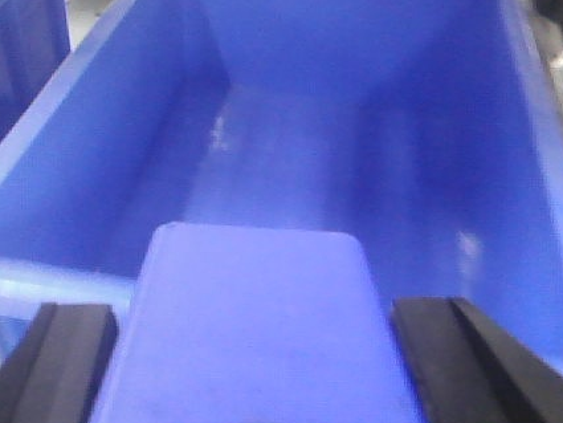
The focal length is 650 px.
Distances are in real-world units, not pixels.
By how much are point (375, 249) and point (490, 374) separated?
504 millimetres

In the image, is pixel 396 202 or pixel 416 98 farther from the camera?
pixel 416 98

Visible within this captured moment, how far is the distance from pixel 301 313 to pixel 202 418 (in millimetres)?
23

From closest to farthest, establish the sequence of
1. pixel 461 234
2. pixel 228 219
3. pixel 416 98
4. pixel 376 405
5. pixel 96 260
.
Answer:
pixel 376 405 → pixel 96 260 → pixel 461 234 → pixel 228 219 → pixel 416 98

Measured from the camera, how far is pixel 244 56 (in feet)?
2.292

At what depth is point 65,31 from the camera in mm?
755

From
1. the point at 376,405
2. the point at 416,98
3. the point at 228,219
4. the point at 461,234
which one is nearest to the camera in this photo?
the point at 376,405

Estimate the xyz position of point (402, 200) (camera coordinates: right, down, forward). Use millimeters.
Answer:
(116, -11, 636)

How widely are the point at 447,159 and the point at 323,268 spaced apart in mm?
563

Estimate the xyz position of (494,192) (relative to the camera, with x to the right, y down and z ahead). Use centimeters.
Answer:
(15.9, -1.4, 49.7)

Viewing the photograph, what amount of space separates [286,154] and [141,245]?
19.1 centimetres

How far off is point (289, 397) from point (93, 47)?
1.552ft

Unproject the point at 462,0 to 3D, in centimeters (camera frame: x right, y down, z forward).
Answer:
(18.3, -21.3, 65.8)

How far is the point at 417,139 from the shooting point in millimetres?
705

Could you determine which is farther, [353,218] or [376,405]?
[353,218]

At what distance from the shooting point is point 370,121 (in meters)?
0.718

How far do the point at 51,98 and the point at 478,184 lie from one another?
0.341 meters

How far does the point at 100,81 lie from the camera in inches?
19.64

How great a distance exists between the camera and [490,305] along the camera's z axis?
1.664ft

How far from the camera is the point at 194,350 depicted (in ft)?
0.292

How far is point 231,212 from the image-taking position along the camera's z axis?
0.603 metres

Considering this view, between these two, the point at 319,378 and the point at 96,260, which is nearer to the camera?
the point at 319,378

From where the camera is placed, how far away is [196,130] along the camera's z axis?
685 mm
